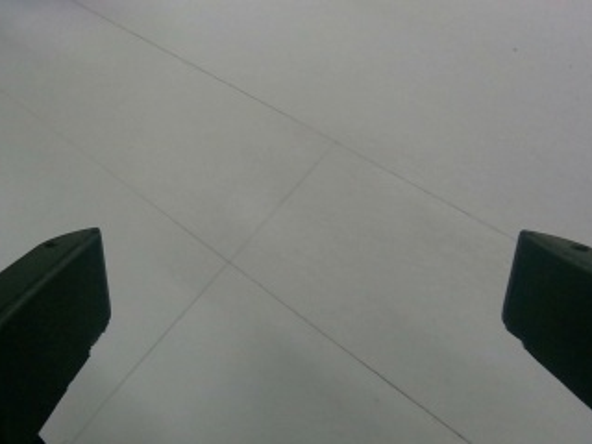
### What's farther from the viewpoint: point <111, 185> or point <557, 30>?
Point <557, 30>.

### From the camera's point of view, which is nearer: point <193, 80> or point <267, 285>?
Point <267, 285>.

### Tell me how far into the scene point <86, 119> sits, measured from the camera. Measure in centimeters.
24.6 centimetres.

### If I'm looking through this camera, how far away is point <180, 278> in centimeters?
19.6 centimetres.

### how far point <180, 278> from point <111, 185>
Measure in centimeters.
7.3 centimetres.

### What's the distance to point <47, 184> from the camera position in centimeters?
22.3 centimetres.

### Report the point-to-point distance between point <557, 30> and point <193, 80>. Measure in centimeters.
24.0 centimetres.

